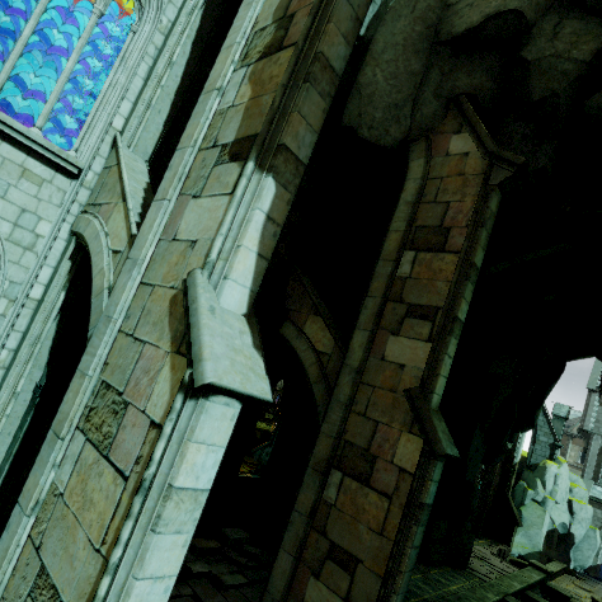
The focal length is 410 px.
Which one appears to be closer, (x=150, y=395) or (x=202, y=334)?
(x=202, y=334)

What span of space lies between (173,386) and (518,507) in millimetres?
40469

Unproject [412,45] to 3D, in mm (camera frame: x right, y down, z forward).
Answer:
(2943, -6869, 11186)

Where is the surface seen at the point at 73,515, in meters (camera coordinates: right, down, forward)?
(-2.50, 2.34, 4.27)

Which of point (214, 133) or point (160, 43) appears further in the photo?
point (160, 43)

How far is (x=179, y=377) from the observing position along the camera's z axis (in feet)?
13.2

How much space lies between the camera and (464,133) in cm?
1030

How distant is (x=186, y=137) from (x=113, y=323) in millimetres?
2894

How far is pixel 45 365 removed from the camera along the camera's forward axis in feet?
25.2

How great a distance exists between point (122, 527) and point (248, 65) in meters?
5.83

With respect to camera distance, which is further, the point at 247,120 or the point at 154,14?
the point at 154,14

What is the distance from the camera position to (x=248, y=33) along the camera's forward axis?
6019mm

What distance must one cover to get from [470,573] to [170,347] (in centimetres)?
1979

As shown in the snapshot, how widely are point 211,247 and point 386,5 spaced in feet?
35.8

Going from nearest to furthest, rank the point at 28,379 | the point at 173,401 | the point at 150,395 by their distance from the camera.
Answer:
the point at 173,401 → the point at 150,395 → the point at 28,379

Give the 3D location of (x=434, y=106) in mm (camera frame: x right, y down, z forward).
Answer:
(3424, -5036, 10789)

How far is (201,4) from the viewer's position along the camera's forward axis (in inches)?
357

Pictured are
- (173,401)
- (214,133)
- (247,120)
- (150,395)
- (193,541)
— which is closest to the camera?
(173,401)

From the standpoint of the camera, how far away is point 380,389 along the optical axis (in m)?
9.08

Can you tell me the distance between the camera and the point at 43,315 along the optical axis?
7671mm

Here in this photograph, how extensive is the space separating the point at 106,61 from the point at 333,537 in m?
14.3

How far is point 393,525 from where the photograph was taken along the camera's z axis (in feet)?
25.8

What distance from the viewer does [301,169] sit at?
16.1ft
